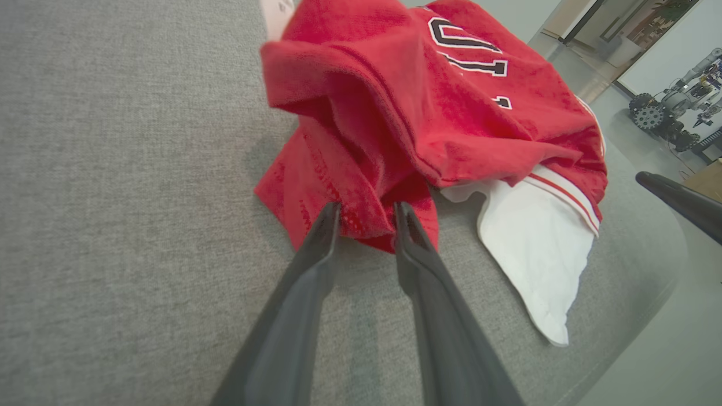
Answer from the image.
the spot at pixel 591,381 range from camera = 7 inches
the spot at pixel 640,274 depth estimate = 10 inches
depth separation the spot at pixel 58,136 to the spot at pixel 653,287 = 6 inches
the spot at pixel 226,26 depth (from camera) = 7 inches
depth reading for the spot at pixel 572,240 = 9 inches
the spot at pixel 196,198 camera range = 5 inches
